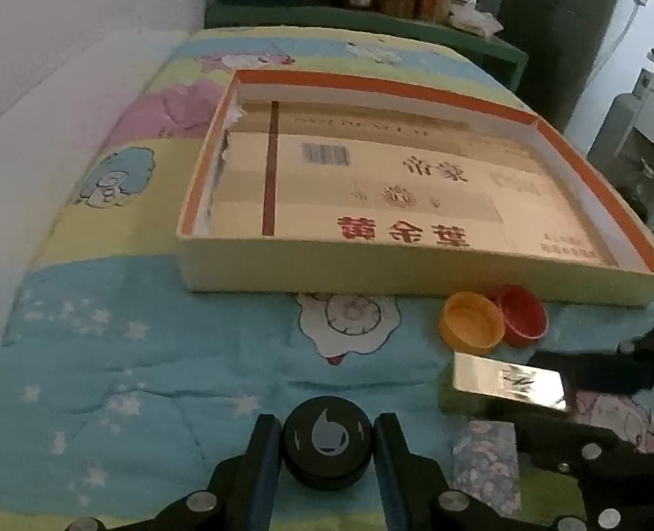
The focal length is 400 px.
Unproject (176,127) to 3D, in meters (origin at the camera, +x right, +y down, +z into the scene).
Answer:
(-0.119, -0.114, 0.290)

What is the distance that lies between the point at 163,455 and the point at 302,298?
0.09 meters

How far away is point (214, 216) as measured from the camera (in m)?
0.21

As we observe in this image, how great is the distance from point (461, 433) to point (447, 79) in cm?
49.3

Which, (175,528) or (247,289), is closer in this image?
(175,528)

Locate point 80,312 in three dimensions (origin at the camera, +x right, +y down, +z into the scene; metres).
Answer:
(-0.113, 0.018, 0.156)

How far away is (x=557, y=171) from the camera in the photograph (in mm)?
321

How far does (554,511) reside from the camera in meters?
0.12

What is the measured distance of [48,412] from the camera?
0.12 metres

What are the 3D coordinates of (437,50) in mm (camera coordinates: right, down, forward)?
(200, -407, 644)

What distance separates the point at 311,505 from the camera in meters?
0.11

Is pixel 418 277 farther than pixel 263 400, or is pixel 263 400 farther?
pixel 418 277

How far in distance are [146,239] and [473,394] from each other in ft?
0.57

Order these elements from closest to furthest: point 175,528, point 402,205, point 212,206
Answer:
point 175,528 → point 212,206 → point 402,205

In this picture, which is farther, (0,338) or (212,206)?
(212,206)

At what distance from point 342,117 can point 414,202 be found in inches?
5.00

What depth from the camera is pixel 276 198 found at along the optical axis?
0.733 ft

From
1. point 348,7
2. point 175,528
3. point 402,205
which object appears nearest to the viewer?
point 175,528

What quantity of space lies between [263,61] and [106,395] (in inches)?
17.17

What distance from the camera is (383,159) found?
0.870 feet

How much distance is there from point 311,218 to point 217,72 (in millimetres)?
295

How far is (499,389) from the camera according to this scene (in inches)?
5.49

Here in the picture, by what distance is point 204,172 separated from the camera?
202mm
